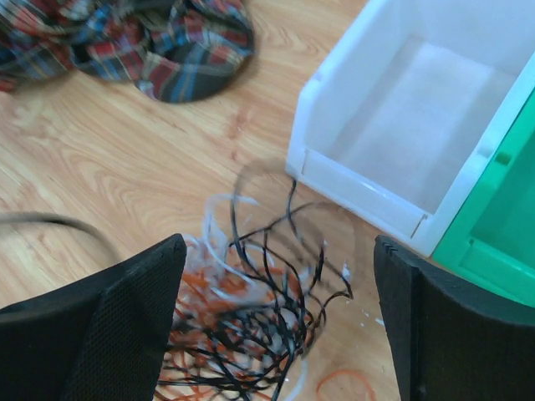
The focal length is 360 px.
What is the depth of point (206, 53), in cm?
33.6
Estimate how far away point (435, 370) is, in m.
0.085
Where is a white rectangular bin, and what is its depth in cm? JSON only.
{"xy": [421, 83], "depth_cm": 30.1}
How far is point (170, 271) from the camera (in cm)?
13.0
